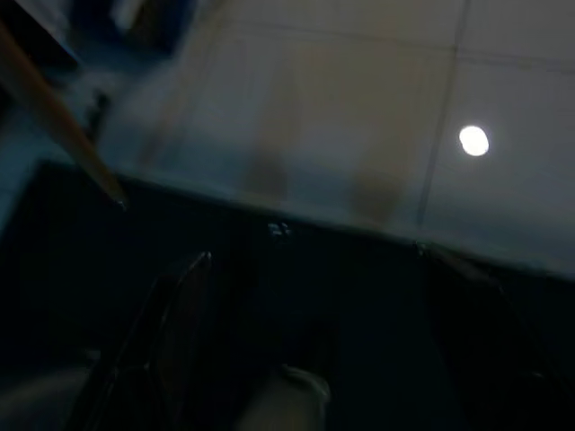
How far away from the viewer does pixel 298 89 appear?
879mm

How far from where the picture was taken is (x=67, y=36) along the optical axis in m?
0.93

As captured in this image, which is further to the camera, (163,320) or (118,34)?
(118,34)

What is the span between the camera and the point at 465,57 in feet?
2.76

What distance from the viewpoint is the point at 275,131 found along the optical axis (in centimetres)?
86.2

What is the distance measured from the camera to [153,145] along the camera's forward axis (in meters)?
0.90

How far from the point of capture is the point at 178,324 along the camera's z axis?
0.264 ft

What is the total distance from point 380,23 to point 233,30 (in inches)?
14.92

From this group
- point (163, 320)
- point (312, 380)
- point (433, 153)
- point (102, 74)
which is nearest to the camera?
point (163, 320)

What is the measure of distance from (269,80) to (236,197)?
308 millimetres

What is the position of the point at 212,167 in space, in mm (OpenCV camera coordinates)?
(-179, -101, 858)

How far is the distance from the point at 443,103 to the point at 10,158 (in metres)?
1.11

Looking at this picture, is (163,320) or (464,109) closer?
(163,320)

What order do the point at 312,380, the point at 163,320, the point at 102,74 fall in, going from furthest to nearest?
the point at 102,74
the point at 312,380
the point at 163,320

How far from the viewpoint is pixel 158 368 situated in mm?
70

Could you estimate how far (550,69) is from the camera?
2.678ft

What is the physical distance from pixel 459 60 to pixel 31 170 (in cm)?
110.1

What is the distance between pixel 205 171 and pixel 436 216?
1.717ft

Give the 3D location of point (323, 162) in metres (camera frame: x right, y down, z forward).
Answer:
(0.080, -0.109, 0.826)

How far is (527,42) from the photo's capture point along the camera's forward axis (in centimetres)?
83.8

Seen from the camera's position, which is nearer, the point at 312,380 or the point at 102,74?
the point at 312,380

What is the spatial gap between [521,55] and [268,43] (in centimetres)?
59.7

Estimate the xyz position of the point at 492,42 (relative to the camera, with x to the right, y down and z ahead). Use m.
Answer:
(0.476, -0.391, 0.846)
